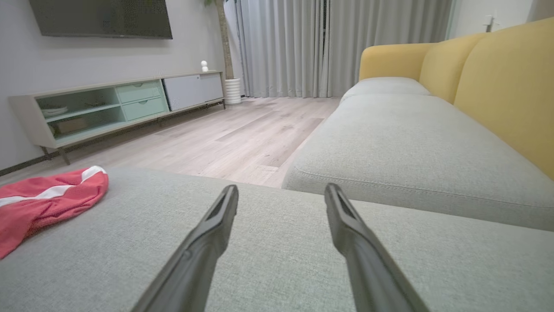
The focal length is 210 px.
Which of the spot at <314, 38> and the spot at <75, 37> is at the greater distance from the camera? Answer in a sentence. The spot at <314, 38> is more distant.
How far into the scene is the spot at <225, 266>, counting from the camera? [metres] Tell me briefly. 0.20 m or so.
Tell me the distance between the camera and the spot at <411, 41>. [metres] Tell me briefly. Close to 2.82 m.
From this vantage point, how far off is the spot at <243, 112>? [metres] Tell me briefly. Somewhere near 2.77 m.
is the camera less than 8 m away from the spot at <235, 75> yes
Please give distance of the spot at <225, 266> from the spot at <411, 41>. [metres] Tell me briefly. Just about 3.55 m.
What's the depth of the spot at <232, 199> in this frame? [metres] Tell me briefly. 0.10 m, roughly.
how far is the spot at <232, 199> from the spot at <314, 38> in real life
[metres] Tell me briefly. approx 3.65 m
